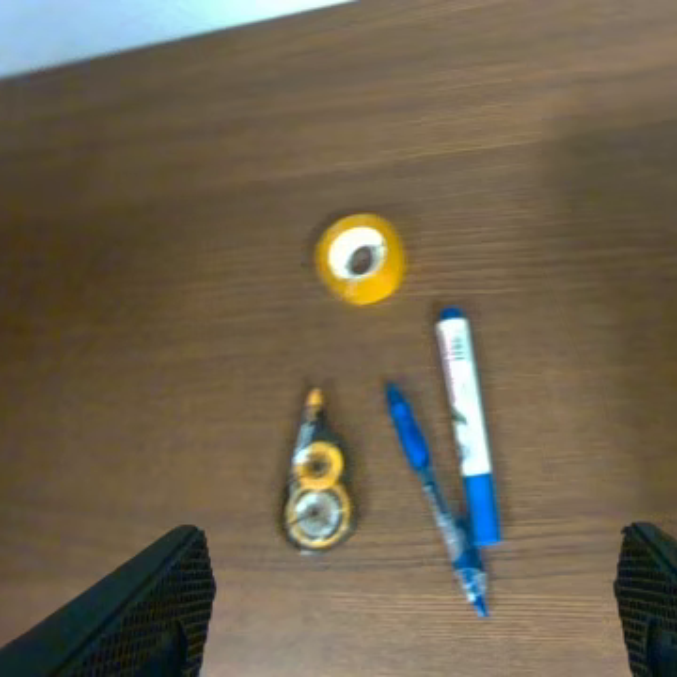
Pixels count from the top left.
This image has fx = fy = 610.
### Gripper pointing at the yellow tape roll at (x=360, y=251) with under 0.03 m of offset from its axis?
no

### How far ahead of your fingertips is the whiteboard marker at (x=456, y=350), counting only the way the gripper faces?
0.255 m

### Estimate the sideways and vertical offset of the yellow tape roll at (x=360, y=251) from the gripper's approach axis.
left: 0.042 m / down: 0.055 m

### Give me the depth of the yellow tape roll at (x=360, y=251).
0.412 m

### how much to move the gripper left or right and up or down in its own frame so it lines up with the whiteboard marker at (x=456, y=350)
right: 0.020 m / down: 0.094 m

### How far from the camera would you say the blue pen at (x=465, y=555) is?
0.342 m

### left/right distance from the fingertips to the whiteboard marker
right: 0.020 m

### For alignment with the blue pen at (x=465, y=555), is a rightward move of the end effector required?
yes

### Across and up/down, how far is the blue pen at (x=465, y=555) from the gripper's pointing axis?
right: 0.024 m / down: 0.186 m

